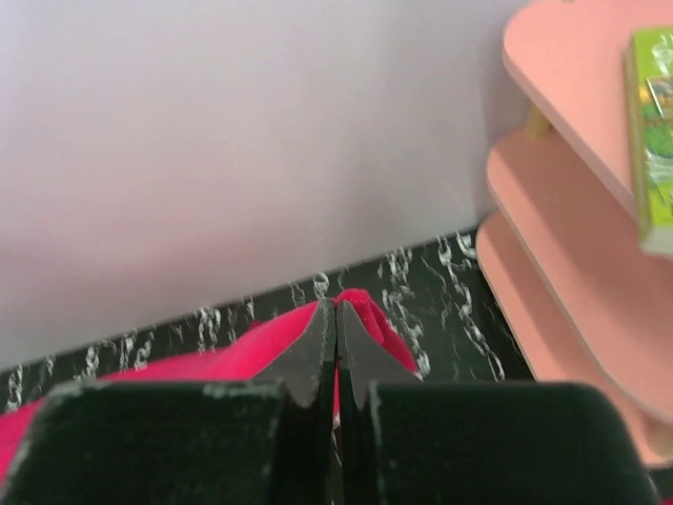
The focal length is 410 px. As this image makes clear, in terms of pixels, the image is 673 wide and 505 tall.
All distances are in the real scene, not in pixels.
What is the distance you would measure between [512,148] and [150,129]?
43.4cm

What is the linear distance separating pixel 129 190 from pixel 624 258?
0.559 m

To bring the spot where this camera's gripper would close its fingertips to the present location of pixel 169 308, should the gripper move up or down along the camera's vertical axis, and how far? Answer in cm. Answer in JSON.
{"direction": "down", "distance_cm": 7.3}

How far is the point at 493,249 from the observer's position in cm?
64.1

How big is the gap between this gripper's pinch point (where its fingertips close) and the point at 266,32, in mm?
342

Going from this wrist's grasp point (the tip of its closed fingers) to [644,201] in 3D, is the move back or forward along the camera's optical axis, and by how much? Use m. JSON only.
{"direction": "forward", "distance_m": 0.091}

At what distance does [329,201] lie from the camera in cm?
59.3

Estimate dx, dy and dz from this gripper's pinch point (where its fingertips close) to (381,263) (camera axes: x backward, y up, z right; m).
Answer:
(-0.567, 0.008, 0.072)

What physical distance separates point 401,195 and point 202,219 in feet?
0.943

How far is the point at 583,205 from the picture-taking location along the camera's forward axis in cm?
45.3

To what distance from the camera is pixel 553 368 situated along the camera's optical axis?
52.6cm

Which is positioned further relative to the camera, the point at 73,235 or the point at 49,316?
the point at 49,316

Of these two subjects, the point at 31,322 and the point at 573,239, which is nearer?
the point at 573,239

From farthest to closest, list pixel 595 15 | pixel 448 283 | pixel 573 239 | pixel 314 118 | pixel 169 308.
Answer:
1. pixel 169 308
2. pixel 448 283
3. pixel 314 118
4. pixel 573 239
5. pixel 595 15

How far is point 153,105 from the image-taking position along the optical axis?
1.395ft

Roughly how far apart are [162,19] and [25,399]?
736 millimetres

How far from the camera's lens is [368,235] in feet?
2.219

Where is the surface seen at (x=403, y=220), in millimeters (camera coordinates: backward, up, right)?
(-663, 59, 100)

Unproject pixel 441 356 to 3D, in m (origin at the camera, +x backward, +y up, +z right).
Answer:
(-0.605, -0.146, 0.148)

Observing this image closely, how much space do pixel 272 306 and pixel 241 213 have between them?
0.209 meters

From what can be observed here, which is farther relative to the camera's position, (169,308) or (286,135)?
(169,308)

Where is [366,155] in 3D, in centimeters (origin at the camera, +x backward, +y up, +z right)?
(-53.7, 13.3, 3.4)

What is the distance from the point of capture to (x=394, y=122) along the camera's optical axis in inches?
19.86

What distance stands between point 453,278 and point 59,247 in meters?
0.581

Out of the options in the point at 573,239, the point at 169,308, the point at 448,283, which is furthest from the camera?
the point at 169,308

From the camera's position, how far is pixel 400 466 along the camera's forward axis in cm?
3.0

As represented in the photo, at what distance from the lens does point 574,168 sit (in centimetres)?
48.3
